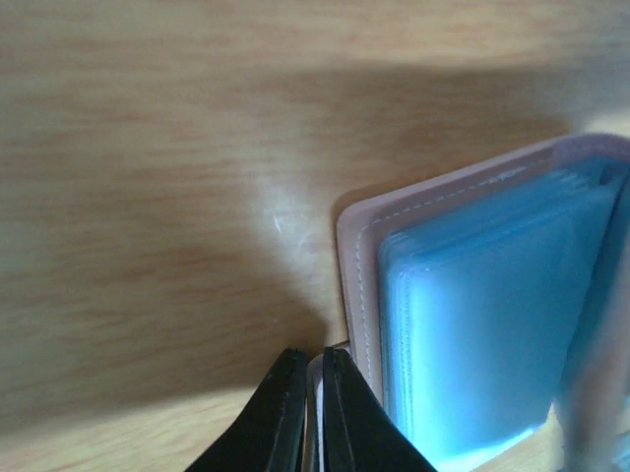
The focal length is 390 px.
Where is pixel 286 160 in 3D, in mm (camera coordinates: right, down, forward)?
(-5, -13, 70)

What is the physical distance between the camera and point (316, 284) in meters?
0.087

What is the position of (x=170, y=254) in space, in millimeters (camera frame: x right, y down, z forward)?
(-26, 4, 70)

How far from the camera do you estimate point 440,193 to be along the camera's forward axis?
0.283 ft

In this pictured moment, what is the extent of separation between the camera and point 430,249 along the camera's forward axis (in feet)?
0.253

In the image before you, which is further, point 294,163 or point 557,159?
point 557,159

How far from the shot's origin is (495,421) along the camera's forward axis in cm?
11.2

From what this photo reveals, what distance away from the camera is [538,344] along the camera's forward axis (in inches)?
4.07

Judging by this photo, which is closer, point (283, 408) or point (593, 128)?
point (283, 408)

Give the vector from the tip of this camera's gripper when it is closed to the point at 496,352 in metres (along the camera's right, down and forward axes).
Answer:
(0.046, -0.004, 0.001)

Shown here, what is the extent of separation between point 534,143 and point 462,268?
0.131 ft

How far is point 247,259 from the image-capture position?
0.077 m

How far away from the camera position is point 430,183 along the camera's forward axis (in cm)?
8.5

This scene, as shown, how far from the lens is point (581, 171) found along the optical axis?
0.091 metres

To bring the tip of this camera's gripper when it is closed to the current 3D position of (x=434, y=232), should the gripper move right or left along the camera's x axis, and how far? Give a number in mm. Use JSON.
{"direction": "right", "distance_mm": 25}

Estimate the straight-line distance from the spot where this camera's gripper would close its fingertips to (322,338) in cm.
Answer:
0.8

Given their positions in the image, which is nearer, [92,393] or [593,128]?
[92,393]

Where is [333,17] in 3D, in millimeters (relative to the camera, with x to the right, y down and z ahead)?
(3, -34, 61)

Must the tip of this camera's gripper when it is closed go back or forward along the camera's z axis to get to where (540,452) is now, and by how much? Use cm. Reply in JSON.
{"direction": "forward", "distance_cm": 11.6}

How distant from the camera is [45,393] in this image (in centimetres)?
7.4

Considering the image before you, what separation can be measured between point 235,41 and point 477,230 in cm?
5.9

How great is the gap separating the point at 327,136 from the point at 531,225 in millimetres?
48

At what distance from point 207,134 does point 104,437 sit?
0.071m

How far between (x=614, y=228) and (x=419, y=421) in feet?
0.218

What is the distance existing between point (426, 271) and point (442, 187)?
0.071 feet
